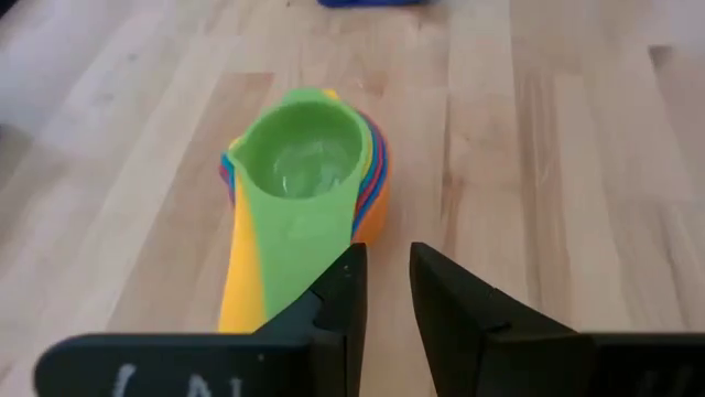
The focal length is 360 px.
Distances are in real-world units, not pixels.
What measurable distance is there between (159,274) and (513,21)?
31.8 cm

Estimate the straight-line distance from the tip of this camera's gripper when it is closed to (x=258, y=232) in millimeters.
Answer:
65

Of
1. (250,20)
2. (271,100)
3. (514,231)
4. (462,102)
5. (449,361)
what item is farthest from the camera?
(250,20)

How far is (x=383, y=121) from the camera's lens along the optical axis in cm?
25.1

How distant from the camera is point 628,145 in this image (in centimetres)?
21.8

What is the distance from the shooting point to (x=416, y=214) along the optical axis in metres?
0.214

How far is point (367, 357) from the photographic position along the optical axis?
18.0 cm

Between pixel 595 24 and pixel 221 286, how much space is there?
32.7 centimetres

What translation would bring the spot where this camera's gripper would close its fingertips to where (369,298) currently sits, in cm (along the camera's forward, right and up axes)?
(8.4, -0.2, -3.3)

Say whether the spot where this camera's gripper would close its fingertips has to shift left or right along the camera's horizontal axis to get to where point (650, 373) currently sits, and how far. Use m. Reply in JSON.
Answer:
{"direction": "right", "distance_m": 0.020}

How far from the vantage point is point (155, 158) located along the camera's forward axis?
264mm

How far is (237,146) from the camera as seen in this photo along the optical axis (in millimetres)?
172

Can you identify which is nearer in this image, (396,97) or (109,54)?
(396,97)

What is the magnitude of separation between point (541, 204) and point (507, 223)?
24 millimetres

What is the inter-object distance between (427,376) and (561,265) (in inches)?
3.62

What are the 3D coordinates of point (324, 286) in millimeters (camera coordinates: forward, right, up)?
(77, -7, -18)

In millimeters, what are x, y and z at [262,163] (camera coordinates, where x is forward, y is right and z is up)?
(176, -46, 19)

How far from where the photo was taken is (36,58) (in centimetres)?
34.6

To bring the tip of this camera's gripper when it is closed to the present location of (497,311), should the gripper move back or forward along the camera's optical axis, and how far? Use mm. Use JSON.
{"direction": "back", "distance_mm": 45}

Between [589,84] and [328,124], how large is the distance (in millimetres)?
192

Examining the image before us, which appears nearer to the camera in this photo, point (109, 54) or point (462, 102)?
point (462, 102)

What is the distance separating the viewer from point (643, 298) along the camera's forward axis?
176mm

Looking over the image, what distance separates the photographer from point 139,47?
33.3cm

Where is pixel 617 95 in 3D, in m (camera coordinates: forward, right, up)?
(0.237, 0.176, 0.071)

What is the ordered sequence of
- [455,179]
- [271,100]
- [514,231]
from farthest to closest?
[271,100]
[455,179]
[514,231]

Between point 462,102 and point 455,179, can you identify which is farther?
point 462,102
